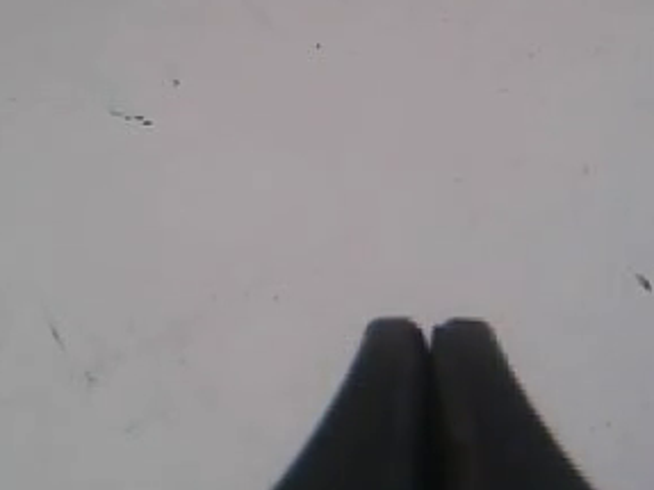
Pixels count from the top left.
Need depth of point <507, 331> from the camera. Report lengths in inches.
9.2
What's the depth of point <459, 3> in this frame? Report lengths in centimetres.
29.7
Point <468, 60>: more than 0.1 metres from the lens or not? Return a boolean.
True
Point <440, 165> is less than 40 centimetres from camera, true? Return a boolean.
True
